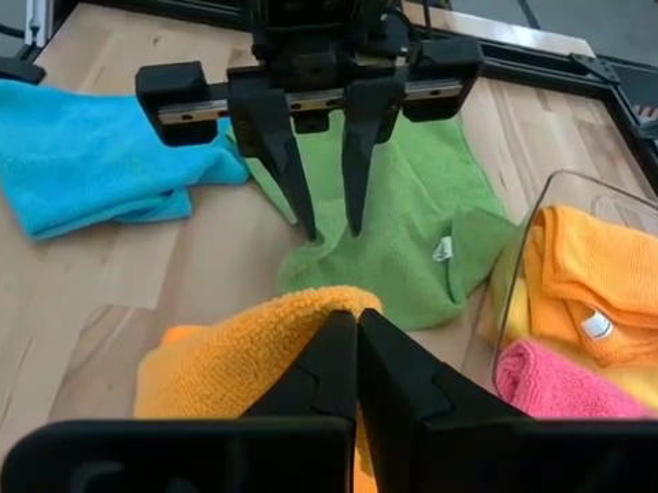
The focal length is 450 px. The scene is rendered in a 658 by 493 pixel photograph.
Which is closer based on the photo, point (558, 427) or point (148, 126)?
point (558, 427)

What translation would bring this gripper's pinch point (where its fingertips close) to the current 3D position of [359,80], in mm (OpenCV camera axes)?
(8, -106, 123)

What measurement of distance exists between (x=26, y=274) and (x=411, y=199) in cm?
31.8

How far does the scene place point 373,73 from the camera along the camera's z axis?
24.2cm

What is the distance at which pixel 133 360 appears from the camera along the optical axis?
301mm

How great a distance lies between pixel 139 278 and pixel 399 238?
0.694 ft

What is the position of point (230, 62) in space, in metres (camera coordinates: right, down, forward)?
(-0.118, -0.220, 0.528)

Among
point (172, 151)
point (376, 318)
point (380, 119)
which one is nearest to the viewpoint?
point (376, 318)

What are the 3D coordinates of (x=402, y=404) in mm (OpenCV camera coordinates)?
(11, 24, 68)

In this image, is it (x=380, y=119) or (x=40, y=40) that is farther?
(x=40, y=40)

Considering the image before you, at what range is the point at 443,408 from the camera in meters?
0.061

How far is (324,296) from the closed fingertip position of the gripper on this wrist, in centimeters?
1.1

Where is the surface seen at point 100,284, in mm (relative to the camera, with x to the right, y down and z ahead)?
(-172, 28, 329)

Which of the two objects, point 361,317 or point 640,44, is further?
point 640,44

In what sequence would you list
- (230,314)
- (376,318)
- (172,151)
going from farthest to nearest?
(172,151), (230,314), (376,318)

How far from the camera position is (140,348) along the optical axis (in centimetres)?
30.7

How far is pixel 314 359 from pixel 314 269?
28.7 cm

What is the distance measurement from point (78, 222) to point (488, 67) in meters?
0.552

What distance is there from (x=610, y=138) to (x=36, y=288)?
677 mm

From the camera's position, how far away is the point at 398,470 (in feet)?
0.236

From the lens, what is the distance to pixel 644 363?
31.1cm

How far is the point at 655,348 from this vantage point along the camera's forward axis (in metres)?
0.307

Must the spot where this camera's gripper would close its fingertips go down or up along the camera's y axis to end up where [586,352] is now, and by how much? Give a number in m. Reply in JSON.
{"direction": "down", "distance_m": 0.054}

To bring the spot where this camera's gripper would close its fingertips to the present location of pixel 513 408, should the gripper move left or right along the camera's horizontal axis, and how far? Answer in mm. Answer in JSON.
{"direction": "right", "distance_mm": 18}

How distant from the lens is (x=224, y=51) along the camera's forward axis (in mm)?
538

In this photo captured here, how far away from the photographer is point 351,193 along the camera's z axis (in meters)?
0.233

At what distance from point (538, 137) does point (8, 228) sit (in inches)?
22.67
